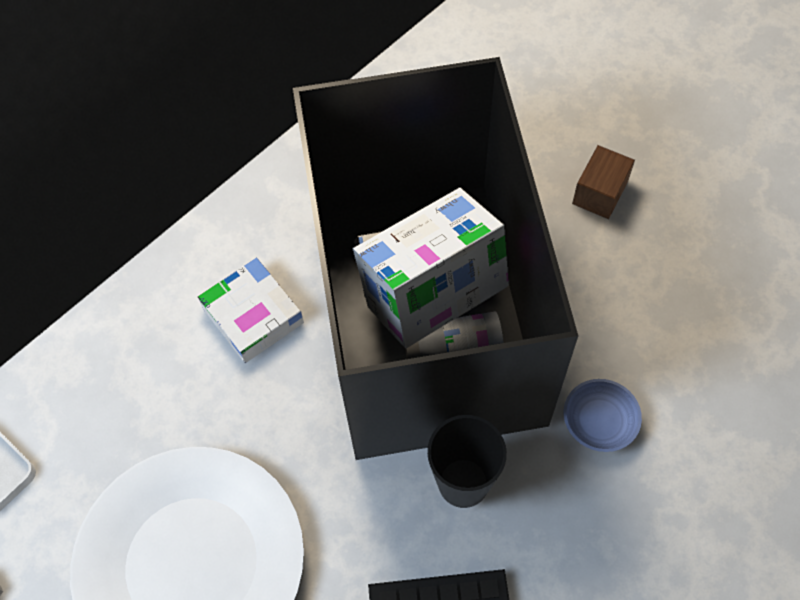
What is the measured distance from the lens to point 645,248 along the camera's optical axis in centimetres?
110.2

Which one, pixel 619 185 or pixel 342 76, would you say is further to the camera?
pixel 342 76

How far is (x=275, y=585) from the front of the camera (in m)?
0.93

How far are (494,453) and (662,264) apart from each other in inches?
12.40

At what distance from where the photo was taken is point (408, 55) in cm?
123.5

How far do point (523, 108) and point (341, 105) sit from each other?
0.31 meters

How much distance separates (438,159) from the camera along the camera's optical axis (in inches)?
42.34

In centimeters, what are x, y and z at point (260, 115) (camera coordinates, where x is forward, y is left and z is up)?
(146.6, 20.7, 27.3)

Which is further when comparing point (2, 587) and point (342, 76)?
point (342, 76)

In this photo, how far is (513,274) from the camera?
3.422 ft

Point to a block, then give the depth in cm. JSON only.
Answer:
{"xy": [603, 181], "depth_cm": 109.0}

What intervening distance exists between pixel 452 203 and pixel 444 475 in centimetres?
27.6

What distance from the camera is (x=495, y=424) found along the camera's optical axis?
975 millimetres

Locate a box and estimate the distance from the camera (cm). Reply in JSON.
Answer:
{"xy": [433, 266], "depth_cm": 85.3}

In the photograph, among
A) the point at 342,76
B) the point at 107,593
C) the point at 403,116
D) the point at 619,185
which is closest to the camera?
the point at 107,593

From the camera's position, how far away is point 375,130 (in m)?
1.01

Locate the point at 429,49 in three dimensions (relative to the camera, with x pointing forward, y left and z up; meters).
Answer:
(1.239, -0.037, 0.313)

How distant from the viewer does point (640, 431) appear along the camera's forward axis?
1.00 metres
